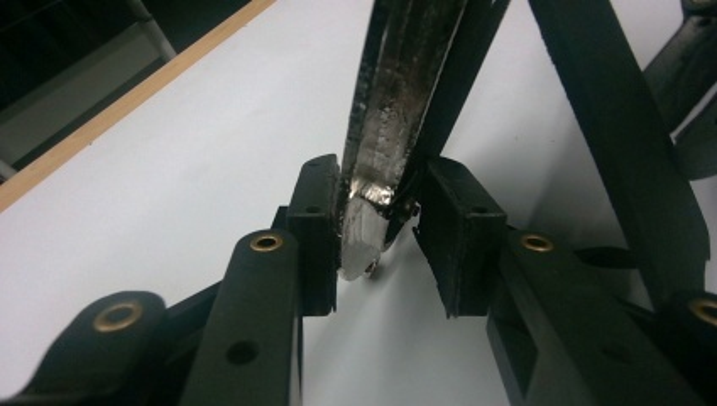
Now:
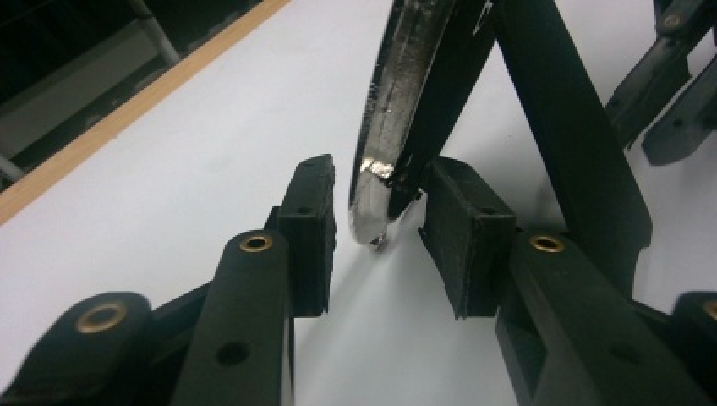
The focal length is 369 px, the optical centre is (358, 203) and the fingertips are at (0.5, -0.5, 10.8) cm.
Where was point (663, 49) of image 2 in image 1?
[694, 30]
